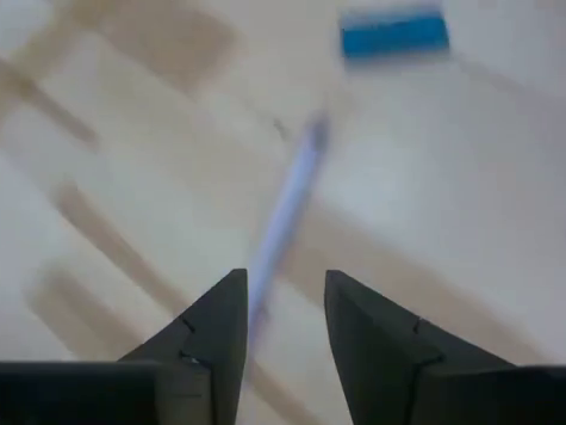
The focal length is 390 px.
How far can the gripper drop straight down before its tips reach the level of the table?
0.060 m
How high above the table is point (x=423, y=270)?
0.000 m
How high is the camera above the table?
0.170 m
